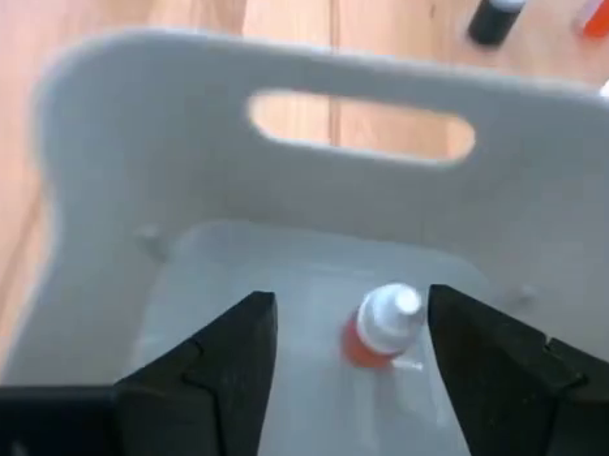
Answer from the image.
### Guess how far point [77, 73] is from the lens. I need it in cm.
8.9 cm

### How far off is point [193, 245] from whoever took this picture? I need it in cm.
14.9 cm

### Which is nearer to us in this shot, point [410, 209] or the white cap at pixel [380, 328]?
the white cap at pixel [380, 328]

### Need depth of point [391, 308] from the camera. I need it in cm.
10.3 cm

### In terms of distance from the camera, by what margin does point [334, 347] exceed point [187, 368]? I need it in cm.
7.3 cm

